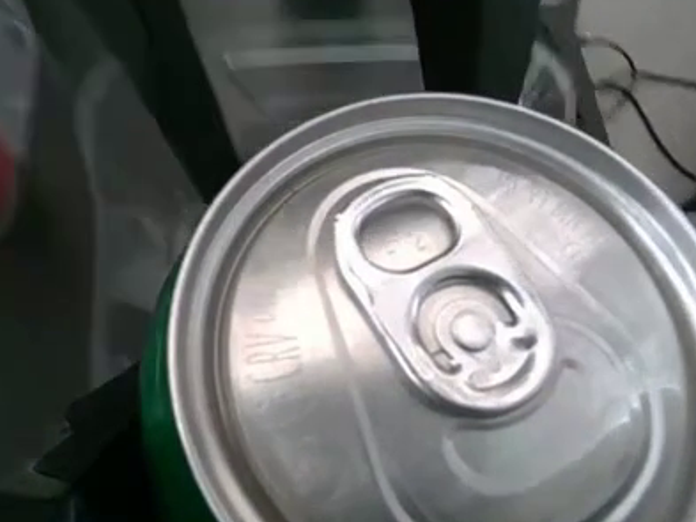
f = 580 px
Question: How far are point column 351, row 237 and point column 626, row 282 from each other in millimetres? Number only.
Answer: 30

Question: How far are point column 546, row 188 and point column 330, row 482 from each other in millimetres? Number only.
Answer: 42

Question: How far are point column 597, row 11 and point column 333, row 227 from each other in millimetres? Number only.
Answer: 1667

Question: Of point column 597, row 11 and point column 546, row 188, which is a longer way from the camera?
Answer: point column 597, row 11

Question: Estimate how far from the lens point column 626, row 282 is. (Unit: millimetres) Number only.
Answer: 65

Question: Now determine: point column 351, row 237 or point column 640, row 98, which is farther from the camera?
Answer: point column 640, row 98

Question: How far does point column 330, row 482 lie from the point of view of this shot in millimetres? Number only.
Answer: 55

